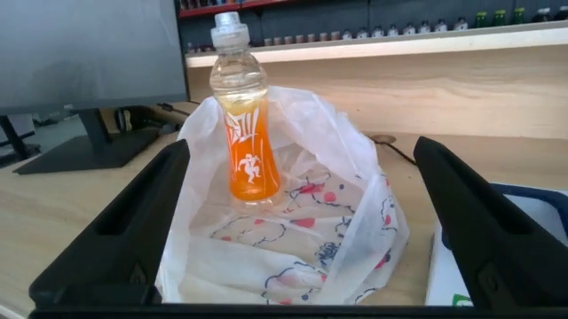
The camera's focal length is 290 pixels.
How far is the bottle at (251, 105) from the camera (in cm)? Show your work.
Physical span ≈ 5.4 cm
Edge pixels: (224, 110), (268, 103)
Span in pixels = sqrt((268 - 224)^2 + (110 - 103)^2) = 45 px
Distance from the camera = focal length * physical span / span in pixels = 290 * 5.4 / 45 = 34.8 cm
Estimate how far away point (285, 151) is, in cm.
47.6
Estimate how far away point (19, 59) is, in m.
0.581
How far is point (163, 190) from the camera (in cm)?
9.5
